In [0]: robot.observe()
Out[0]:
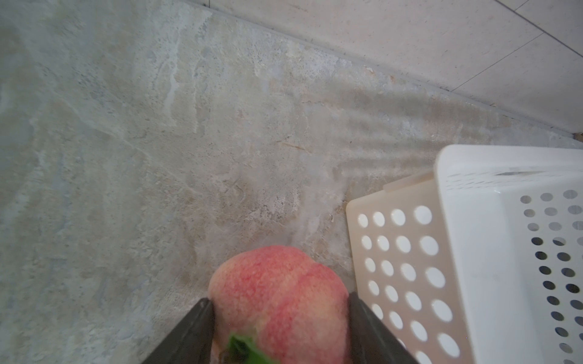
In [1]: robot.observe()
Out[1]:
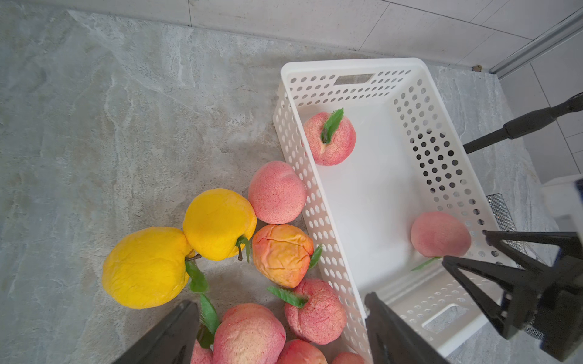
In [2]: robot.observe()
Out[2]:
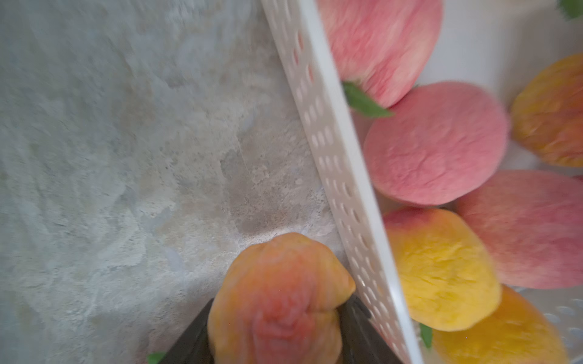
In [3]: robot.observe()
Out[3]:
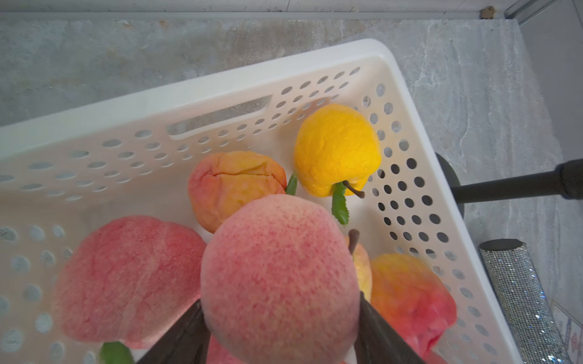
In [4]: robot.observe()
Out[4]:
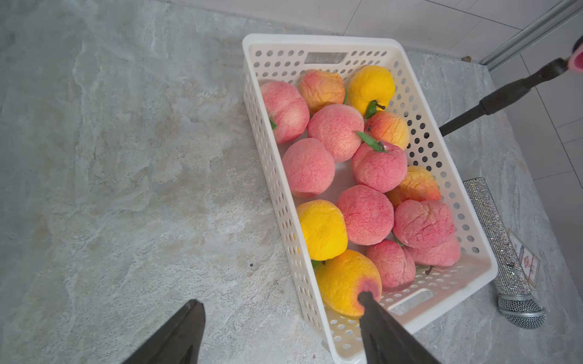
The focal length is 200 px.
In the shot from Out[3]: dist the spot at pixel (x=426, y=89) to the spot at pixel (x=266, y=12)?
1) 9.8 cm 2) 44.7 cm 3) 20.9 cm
3
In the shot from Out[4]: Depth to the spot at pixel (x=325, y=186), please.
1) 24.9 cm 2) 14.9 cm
1
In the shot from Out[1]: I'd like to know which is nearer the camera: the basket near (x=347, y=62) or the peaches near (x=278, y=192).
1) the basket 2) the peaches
2
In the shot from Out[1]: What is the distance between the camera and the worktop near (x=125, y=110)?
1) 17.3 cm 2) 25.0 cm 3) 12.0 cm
2
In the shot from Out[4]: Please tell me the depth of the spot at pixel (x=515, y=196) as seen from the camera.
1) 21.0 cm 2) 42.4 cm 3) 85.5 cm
2
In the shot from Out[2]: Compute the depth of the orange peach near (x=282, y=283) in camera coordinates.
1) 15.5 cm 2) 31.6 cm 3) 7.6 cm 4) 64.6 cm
3
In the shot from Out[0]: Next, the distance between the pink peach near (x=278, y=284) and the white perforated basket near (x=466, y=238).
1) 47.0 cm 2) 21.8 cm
2
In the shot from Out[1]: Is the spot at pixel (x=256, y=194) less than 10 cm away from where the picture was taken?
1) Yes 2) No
2
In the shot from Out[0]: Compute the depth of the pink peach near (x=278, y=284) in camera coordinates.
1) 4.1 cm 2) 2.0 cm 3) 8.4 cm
3
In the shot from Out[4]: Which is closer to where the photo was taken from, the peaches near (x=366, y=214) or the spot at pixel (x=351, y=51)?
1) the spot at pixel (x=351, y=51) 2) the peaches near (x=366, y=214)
2
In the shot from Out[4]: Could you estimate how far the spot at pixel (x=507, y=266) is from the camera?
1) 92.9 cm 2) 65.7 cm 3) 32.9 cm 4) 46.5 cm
3
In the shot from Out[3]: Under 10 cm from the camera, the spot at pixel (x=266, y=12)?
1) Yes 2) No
2
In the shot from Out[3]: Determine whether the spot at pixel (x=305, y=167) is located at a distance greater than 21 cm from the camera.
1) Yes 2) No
2
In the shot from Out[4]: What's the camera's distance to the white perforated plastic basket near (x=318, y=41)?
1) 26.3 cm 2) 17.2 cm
1
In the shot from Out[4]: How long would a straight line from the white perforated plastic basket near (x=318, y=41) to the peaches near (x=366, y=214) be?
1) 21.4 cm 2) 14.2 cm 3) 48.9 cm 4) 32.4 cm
1
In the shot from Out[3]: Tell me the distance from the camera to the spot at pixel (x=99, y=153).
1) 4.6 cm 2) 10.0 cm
2
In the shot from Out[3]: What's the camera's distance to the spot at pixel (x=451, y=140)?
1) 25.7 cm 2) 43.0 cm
1
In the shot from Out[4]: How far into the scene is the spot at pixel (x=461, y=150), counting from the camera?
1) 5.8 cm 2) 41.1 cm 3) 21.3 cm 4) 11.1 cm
2
